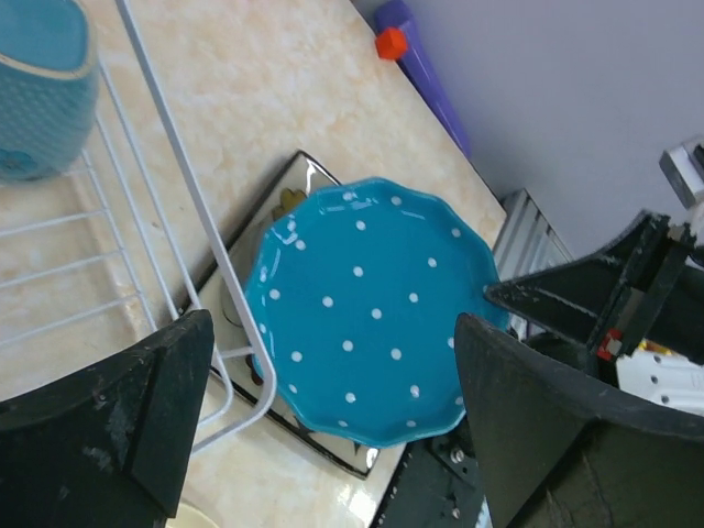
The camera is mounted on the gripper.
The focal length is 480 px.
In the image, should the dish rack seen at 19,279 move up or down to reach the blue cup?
Up
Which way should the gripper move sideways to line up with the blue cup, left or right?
Left
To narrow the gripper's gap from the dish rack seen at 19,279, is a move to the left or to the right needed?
Left
